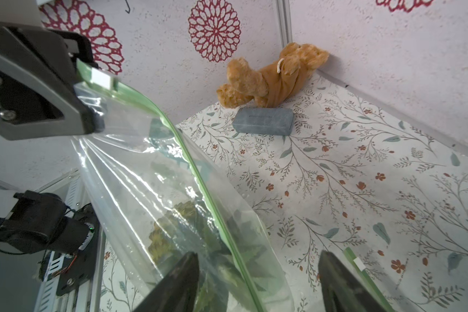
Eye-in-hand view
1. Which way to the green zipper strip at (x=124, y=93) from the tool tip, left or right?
left
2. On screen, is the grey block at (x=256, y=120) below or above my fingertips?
above
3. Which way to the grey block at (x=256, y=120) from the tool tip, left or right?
left
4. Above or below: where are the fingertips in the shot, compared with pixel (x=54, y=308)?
above
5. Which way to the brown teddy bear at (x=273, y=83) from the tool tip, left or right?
right
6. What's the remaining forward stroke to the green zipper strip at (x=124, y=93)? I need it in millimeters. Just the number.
54
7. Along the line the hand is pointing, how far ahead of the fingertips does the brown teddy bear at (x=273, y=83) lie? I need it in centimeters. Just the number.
44.6
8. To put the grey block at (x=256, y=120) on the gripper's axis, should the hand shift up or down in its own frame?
down
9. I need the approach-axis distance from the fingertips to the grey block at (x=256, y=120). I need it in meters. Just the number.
0.417
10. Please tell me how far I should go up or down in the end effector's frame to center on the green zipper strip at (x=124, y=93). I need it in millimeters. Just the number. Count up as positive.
71
